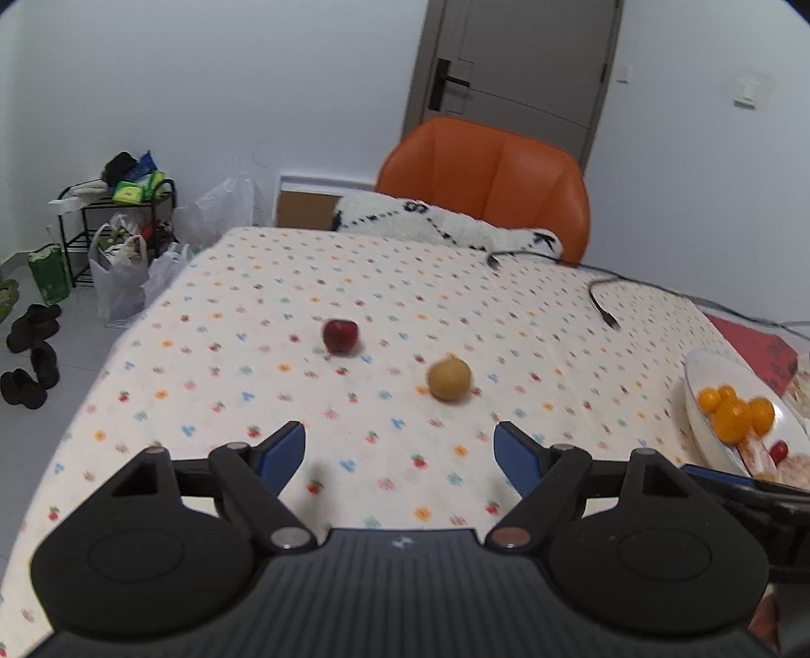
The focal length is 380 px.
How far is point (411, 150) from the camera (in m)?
0.750
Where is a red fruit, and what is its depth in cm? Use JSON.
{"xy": [340, 335], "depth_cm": 24.1}
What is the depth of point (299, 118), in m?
1.319
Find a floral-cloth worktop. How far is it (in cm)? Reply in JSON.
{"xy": [254, 314], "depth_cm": 26.9}
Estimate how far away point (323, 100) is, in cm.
128.8
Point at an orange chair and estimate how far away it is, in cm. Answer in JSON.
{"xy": [486, 177], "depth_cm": 78.5}
